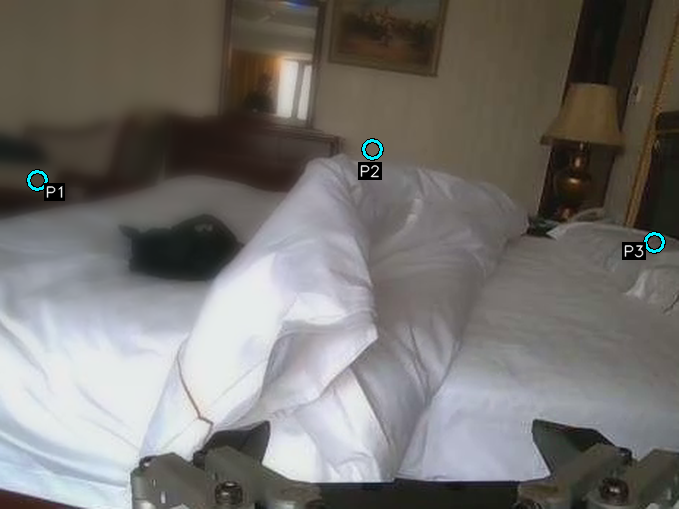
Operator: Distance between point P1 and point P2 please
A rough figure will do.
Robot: 2.2 m
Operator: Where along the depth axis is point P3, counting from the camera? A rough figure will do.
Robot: 2.0 m
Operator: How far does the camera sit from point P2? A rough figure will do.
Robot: 4.3 m
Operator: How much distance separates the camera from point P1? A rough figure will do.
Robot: 3.8 m
